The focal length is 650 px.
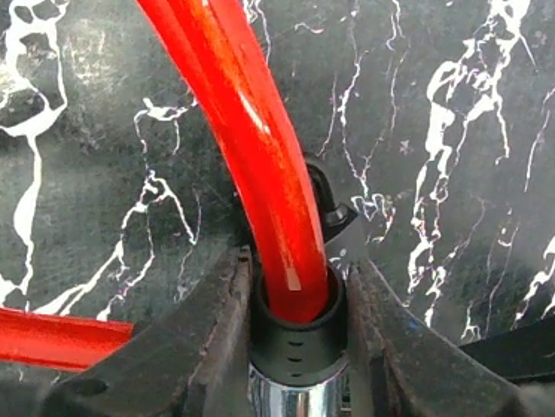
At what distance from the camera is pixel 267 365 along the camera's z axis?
13.1 cm

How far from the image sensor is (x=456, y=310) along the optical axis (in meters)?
0.412

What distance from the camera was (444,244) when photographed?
0.368 metres

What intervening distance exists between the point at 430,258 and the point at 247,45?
0.293 m

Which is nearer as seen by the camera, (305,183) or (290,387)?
(305,183)

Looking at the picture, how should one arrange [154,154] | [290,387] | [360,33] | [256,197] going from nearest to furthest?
[256,197]
[290,387]
[154,154]
[360,33]

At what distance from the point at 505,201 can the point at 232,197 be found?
0.632 feet

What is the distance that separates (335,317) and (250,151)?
4.1cm

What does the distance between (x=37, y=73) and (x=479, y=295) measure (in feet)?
1.031

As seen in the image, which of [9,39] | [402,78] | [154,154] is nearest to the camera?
[9,39]

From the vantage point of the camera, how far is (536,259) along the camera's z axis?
437 mm

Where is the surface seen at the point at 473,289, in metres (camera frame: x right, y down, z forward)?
(0.127, 0.052, 0.411)

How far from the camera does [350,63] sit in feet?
0.885

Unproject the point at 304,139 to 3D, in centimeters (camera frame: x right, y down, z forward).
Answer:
(1.2, -3.0, 27.6)

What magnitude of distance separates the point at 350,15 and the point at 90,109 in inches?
4.33

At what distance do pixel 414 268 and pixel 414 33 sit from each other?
5.56 inches

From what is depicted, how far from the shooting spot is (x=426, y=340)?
3.63 inches

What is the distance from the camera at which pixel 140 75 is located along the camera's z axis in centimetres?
22.4

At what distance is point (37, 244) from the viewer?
0.767ft

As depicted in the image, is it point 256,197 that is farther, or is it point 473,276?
point 473,276

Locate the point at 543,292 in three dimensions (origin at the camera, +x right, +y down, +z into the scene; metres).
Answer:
(0.198, 0.062, 0.468)

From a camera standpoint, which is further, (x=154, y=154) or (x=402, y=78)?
(x=402, y=78)

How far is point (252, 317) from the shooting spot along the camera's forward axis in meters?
0.129
